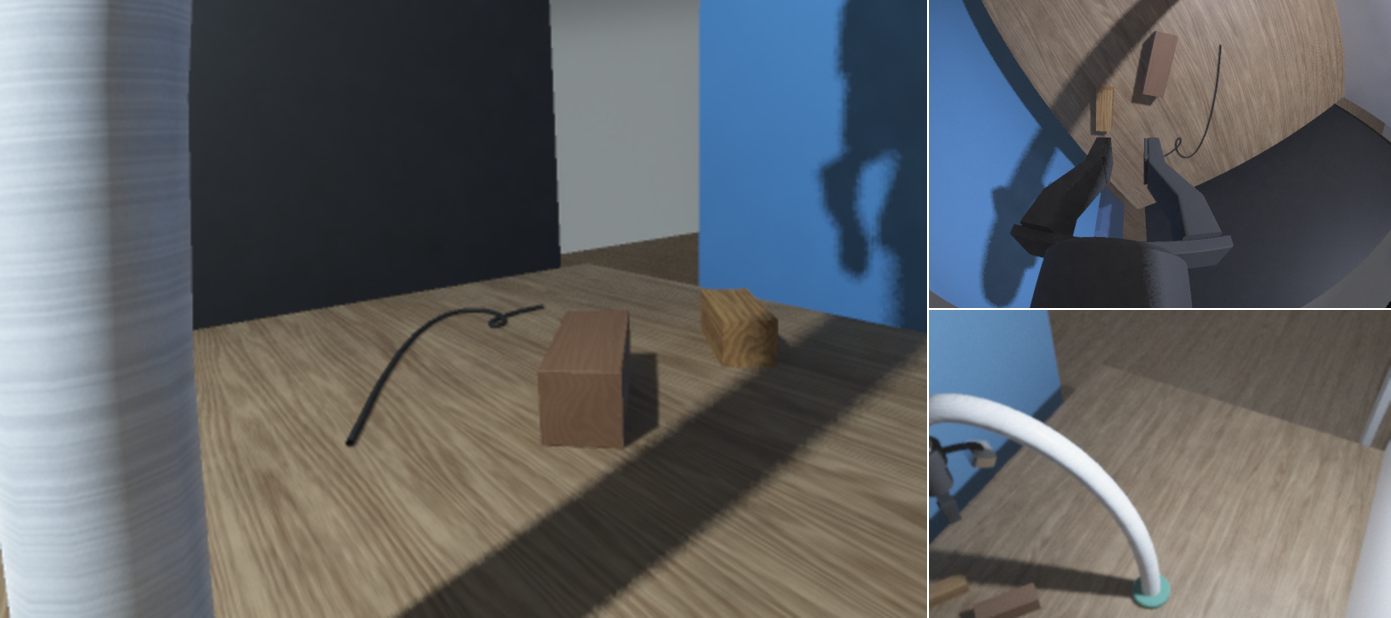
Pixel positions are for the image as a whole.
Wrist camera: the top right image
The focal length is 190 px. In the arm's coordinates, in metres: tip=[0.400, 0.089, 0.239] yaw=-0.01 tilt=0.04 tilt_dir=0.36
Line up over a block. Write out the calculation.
Block: at (1159, 64)
Where the gripper would land: (1133, 69)
Offset right in the image ≈ 0.056 m
Offset up in the image ≈ 0.020 m
Image right, in the arm's axes = (cos(yaw), sin(yaw)) = (cos(-0.01), sin(-0.01)) = (1.000, -0.010)
Image up, in the arm's axes = (-sin(yaw), cos(yaw)) = (0.010, 1.000)
Move = offset right × image right + offset up × image up = 0.056 × (1.000, -0.010) + 0.020 × (0.010, 1.000) = (0.056, 0.019) m
Target = tip + move = (0.400, 0.089) + (0.056, 0.019) = (0.456, 0.108) m
Distance to move = √(0.056² + 0.019²) = 0.059 m
Lined up before the move (within 0.02 m)? 0.059 ≥ 0.02, so no
